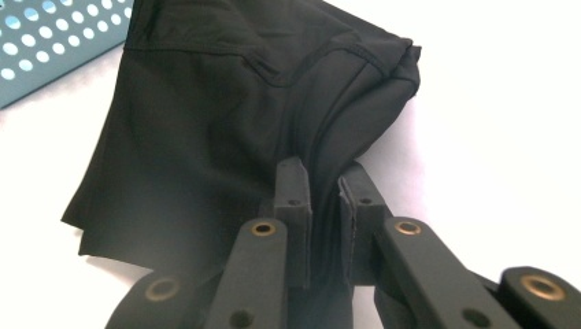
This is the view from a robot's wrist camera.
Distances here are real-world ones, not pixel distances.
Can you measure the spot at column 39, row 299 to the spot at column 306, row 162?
16.0 cm

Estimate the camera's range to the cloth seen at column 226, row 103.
17.1 cm

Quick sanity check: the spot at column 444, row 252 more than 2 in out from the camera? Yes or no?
Yes

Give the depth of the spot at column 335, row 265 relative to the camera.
9.8 cm

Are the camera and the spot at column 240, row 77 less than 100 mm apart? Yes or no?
No

